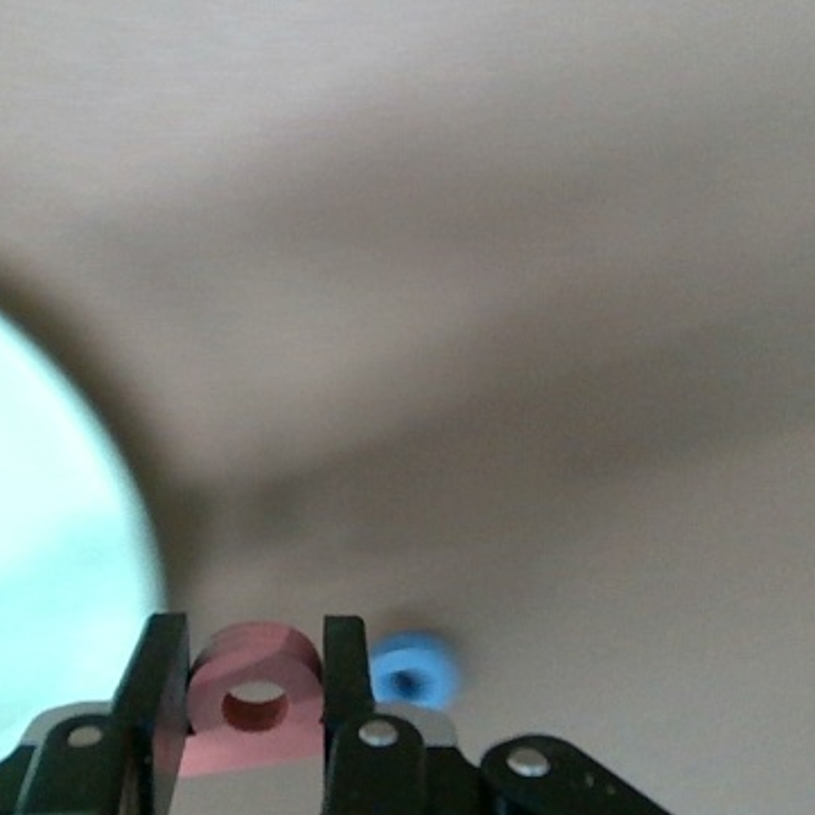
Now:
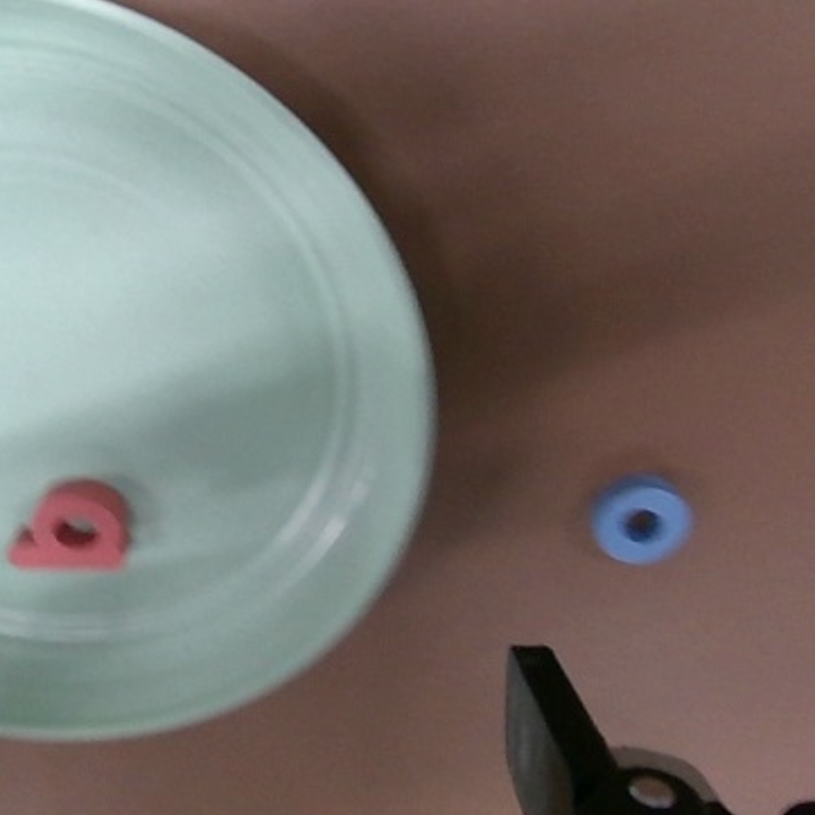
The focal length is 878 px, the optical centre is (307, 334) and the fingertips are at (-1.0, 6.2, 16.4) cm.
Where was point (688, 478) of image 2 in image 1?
[455, 632]
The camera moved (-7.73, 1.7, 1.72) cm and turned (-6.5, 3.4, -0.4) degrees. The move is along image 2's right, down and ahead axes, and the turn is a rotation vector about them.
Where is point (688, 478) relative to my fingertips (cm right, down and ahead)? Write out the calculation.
Match in image 1: (455, 632)
Lens distortion: small
Corrected for the turn = (455, 632) rotated by (6.5, -3.4, 0.4) degrees = (396, 523)
Disparity in x = 396 - 688 = -292 px
Pixels from centre = 396 - 307 = 89 px
Depth = (focal length * move right - pixels from centre * move ahead) / disparity = (878 * (-7.73) - 89 * 1.72) / (-292) = (-6786.94 - 153.08) / (-292) = -6940.02 / (-292) = 23.8 cm
Right of the camera = (x - centre x) * depth / focal length = (688 - 307) * 23.8 / 878 = 10.3 cm
Down from the camera = (y - centre y) * depth / focal length = (478 - 334) * 23.8 / 878 = 3.9 cm
From the fingertips = (right, down, depth) - fingertips = (10.3, 3.9, 23.8) - (-1.0, 6.2, 16.4) = (11.3, -2.3, 7.4) cm
Between the fingers? no
